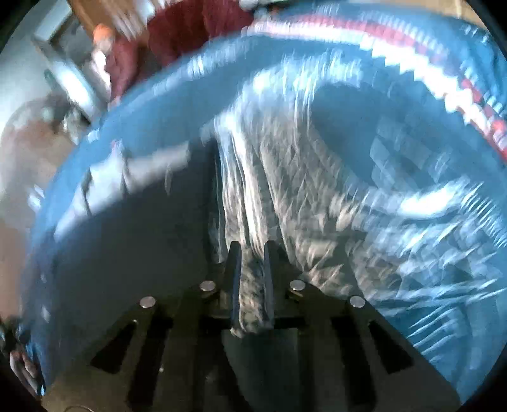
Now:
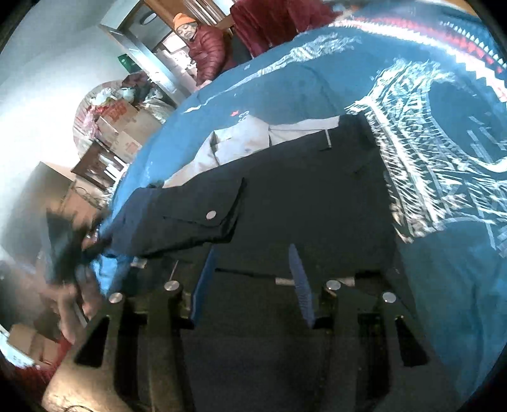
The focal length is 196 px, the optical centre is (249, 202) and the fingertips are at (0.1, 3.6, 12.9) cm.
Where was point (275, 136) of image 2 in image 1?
[127, 175]
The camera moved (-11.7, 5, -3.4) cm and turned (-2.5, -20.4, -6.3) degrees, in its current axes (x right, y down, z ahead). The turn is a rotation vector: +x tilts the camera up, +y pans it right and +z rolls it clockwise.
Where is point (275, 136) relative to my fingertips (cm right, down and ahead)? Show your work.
In image 1: (127, 175)
Lens distortion: too large to triangulate
Depth ≈ 31.5 cm
Right of the camera ≈ 4.3 cm
Down from the camera ≈ -11.2 cm
Offset = (right, down, depth) − fingertips = (4.3, -11.2, 31.5) − (0.1, 3.6, 12.9) = (4.2, -14.8, 18.6) cm
Between the fingers? no
